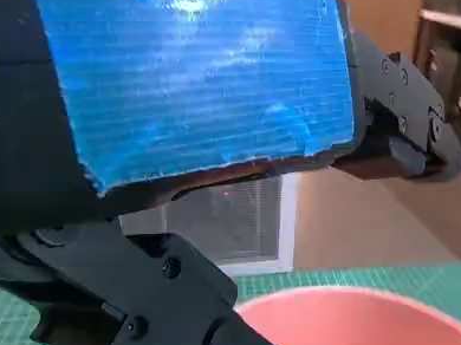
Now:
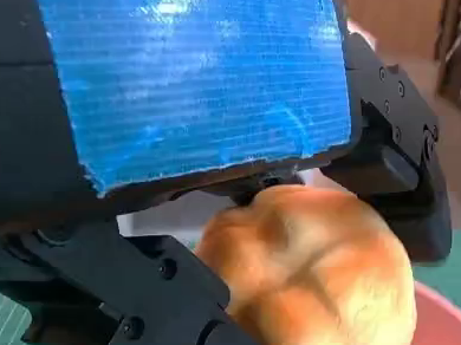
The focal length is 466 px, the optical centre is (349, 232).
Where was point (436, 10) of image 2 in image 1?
[408, 54]
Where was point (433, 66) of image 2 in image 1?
hidden
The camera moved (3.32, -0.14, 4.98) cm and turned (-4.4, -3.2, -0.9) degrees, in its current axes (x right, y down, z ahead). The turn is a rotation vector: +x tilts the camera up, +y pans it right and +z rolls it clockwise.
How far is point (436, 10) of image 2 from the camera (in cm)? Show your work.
Match in image 1: (408, 54)
Lens distortion: small
Without the rotation = (408, 54) rotated by (4.4, 3.2, 0.9) degrees = (440, 11)
Disparity in x = 440 - 436 = 4 px, too small to triangulate
Depth by eye: about 341.1 cm
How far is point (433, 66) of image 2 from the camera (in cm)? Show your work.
Match in image 1: hidden, so can't triangulate
Depth by eye: about 358.9 cm
